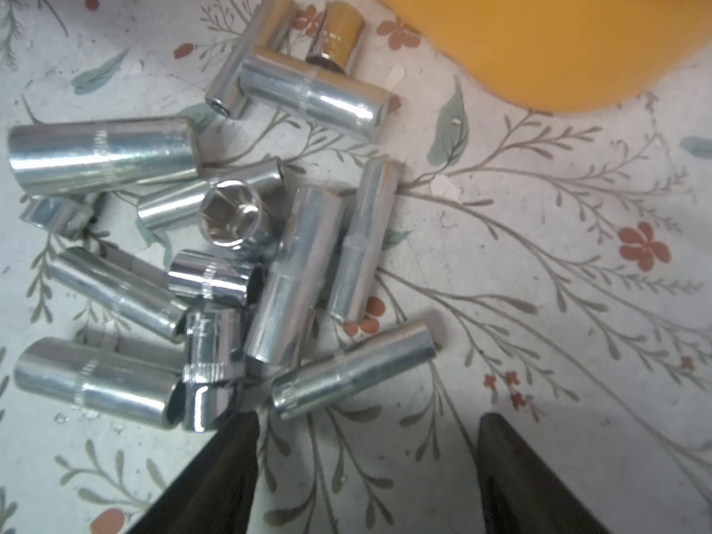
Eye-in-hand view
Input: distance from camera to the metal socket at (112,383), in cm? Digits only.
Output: 9.8
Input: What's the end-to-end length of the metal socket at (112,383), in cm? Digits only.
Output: 4.9
